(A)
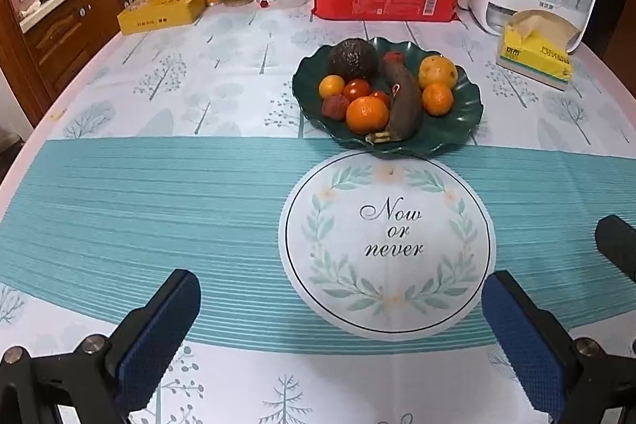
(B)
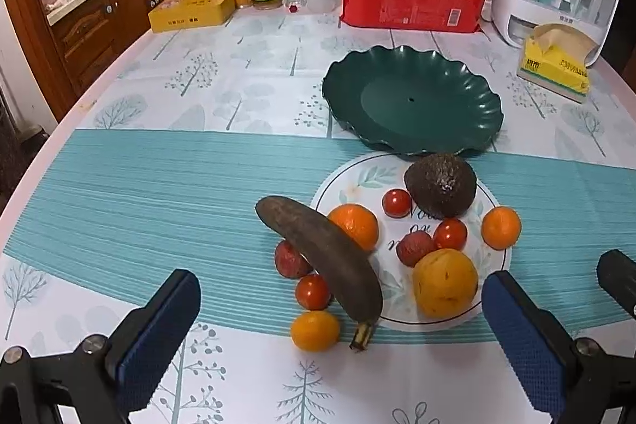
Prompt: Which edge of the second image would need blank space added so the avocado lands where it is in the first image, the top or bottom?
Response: Bottom

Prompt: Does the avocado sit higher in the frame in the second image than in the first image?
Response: No

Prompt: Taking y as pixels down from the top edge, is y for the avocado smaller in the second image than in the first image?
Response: No

